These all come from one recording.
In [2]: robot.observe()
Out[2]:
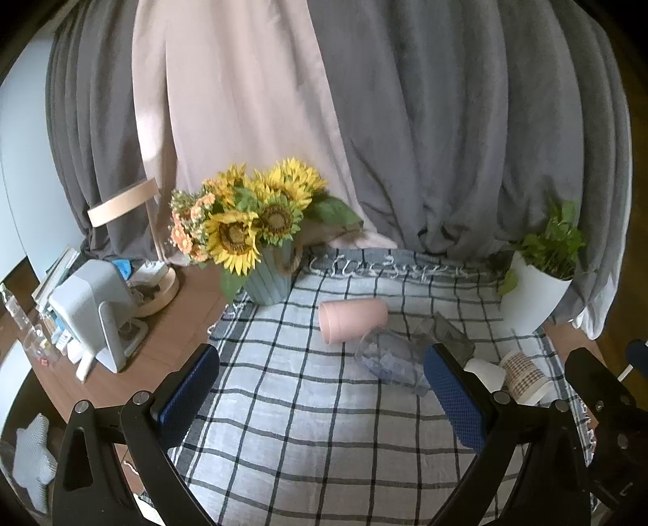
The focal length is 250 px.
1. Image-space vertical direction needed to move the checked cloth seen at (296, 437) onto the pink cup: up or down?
up
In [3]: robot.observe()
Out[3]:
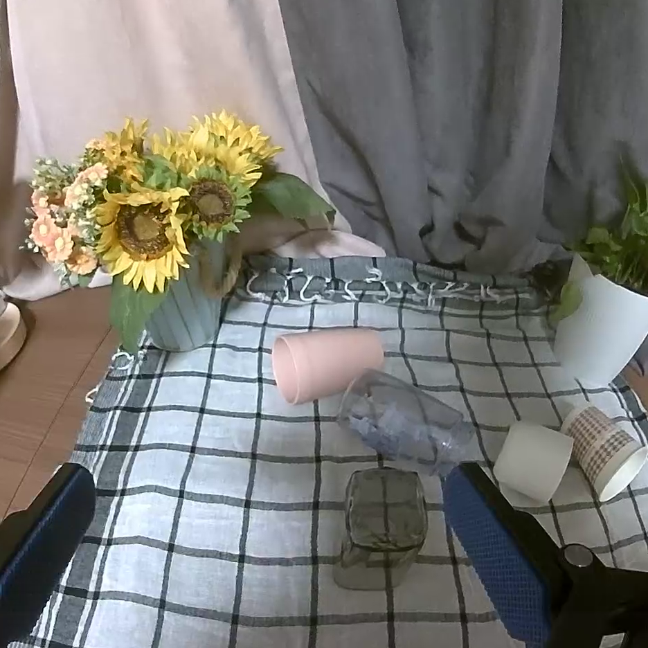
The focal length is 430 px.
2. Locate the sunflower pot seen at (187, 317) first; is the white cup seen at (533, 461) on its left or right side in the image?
right
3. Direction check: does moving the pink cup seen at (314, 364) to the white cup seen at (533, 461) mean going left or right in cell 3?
right
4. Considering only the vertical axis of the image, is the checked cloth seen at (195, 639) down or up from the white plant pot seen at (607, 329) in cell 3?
down
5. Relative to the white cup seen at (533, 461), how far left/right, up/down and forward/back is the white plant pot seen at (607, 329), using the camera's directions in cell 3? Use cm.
right: 17; up: 12; forward: 7
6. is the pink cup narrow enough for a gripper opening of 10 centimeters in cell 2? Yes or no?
Yes
